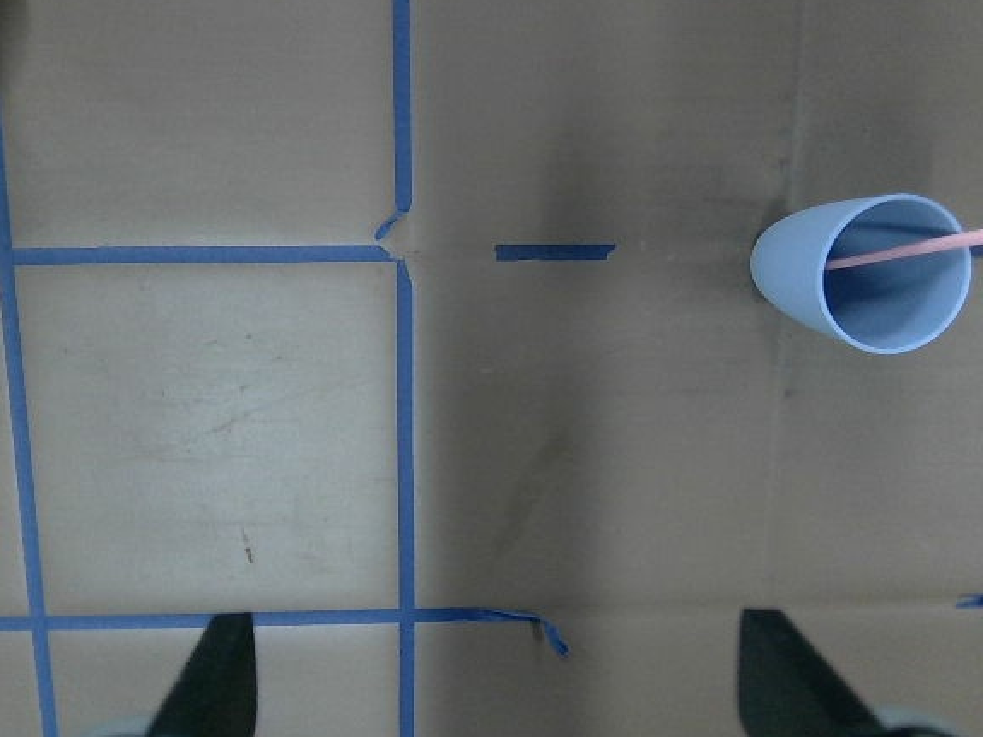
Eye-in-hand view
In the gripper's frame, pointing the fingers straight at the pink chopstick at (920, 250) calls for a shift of 23.1 centimetres to the right and 7.5 centimetres up.
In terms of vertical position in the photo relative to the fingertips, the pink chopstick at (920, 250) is further up.
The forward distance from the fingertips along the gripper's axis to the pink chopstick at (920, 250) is 24.9 centimetres.
